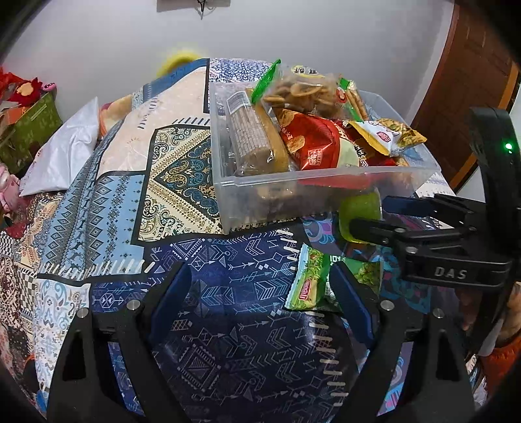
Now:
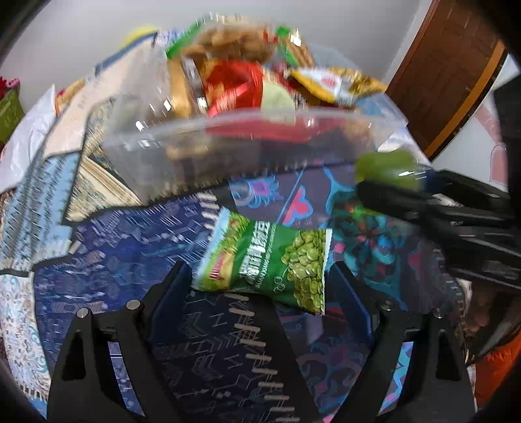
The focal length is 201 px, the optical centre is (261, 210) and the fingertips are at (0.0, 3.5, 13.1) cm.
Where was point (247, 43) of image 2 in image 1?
[322, 97]
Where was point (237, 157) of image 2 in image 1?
[310, 199]
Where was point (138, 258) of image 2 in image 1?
[226, 282]
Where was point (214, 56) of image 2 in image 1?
[290, 105]
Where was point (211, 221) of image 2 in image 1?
[292, 254]
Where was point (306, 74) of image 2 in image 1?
[364, 126]
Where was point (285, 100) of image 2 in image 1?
[353, 154]
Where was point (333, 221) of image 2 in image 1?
[383, 255]
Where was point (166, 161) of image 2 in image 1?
[254, 200]
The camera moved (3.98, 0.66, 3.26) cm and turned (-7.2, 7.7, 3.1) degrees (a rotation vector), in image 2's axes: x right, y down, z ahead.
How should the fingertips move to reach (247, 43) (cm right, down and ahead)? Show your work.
Match in image 1: (322, 97)
Lens distortion: too large to triangulate
Estimated depth ≈ 11.6 cm
Right of the camera ≈ -1.0 cm
Down from the camera ≈ -13.1 cm
Offset = (right, down, depth) - fingertips = (-1.0, -13.1, 11.6) - (0.0, 3.5, 13.1) = (-1.0, -16.6, -1.5) cm
Would the fingertips close on that exact spot? no
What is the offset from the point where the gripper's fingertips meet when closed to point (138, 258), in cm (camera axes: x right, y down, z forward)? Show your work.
Match in image 1: (226, 282)
Lens distortion: too large to triangulate
Estimated depth ≈ 11.7 cm
Right of the camera ≈ -8.5 cm
Down from the camera ≈ 3.4 cm
Offset = (right, down, depth) - fingertips = (-8.5, 3.4, 11.7) - (0.0, 3.5, 13.1) = (-8.5, -0.1, -1.4) cm
Would the fingertips close on that exact spot? no
